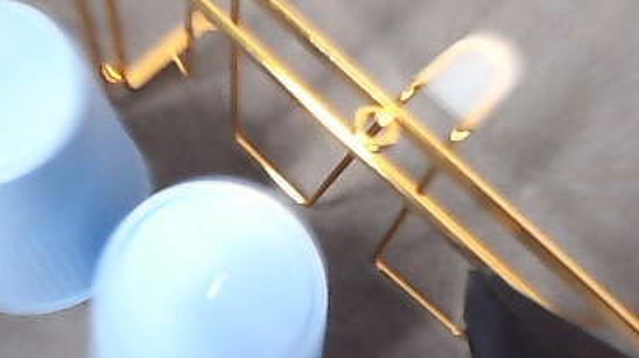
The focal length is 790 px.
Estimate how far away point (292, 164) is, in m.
0.352
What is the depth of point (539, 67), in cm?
36.6
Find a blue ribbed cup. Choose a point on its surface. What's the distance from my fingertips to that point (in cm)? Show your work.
Where the fingertips would meet: pixel (223, 299), depth ≈ 12.3 cm
Blue ribbed cup: pixel (209, 304), depth ≈ 18.6 cm
Forward = object depth − fingertip depth = 18.6 − 12.3 = 6.3 cm
Right of the fingertips ≈ -0.3 cm
Down from the fingertips ≈ 1.6 cm
Total distance = √(forward² + right² + down²) = √(6.3² + (-0.3)² + 1.6²) = 6.5 cm
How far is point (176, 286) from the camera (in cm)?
18.7
